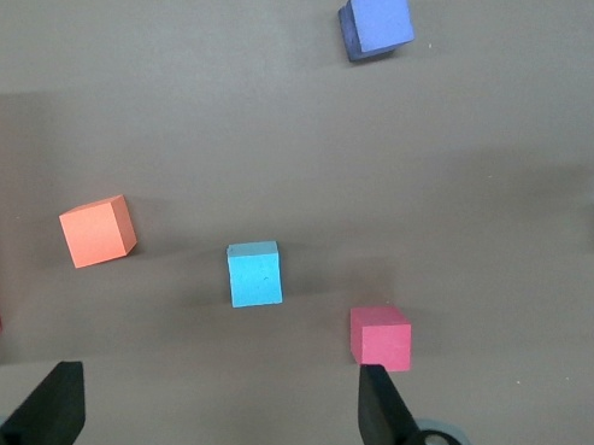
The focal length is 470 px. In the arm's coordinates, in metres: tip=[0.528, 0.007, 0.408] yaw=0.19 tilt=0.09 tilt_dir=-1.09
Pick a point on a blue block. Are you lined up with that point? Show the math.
Blue block: at (253, 262)
Where the gripper would land: (236, 191)
Offset right in the image ≈ 0.019 m
Offset up in the image ≈ -0.072 m
Image right, in the arm's axes = (cos(yaw), sin(yaw)) = (cos(0.19), sin(0.19)) = (0.982, 0.189)
Image up, in the arm's axes = (-sin(yaw), cos(yaw)) = (-0.189, 0.982)
Move = offset right × image right + offset up × image up = 0.019 × (0.982, 0.189) + (-0.072) × (-0.189, 0.982) = (0.032, -0.067) m
Goal = tip + move = (0.528, 0.007) + (0.032, -0.067) = (0.560, -0.060) m
Distance to move = √(0.032² + (-0.067)²) = 0.074 m
Lined up (within 0.02 m)? 0.074 ≥ 0.02, so no
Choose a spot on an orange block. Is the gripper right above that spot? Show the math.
Orange block: at (98, 228)
Where the gripper would land: (236, 191)
Offset right in the image ≈ -0.152 m
Offset up in the image ≈ -0.029 m
Image right, in the arm's axes = (cos(yaw), sin(yaw)) = (cos(0.19), sin(0.19)) = (0.982, 0.189)
Image up, in the arm's axes = (-sin(yaw), cos(yaw)) = (-0.189, 0.982)
Move = offset right × image right + offset up × image up = -0.152 × (0.982, 0.189) + (-0.029) × (-0.189, 0.982) = (-0.144, -0.057) m
Goal = tip + move = (0.528, 0.007) + (-0.144, -0.057) = (0.384, -0.050) m
Distance to move = √((-0.144)² + (-0.057)²) = 0.155 m
Lined up (within 0.02 m)? 0.155 ≥ 0.02, so no
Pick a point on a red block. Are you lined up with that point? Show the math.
Red block: at (378, 328)
Where the gripper would land: (236, 191)
Offset right in the image ≈ 0.165 m
Offset up in the image ≈ -0.158 m
Image right, in the arm's axes = (cos(yaw), sin(yaw)) = (cos(0.19), sin(0.19)) = (0.982, 0.189)
Image up, in the arm's axes = (-sin(yaw), cos(yaw)) = (-0.189, 0.982)
Move = offset right × image right + offset up × image up = 0.165 × (0.982, 0.189) + (-0.158) × (-0.189, 0.982) = (0.192, -0.124) m
Goal = tip + move = (0.528, 0.007) + (0.192, -0.124) = (0.720, -0.117) m
Distance to move = √(0.192² + (-0.124)²) = 0.229 m
Lined up (within 0.02 m)? 0.229 ≥ 0.02, so no
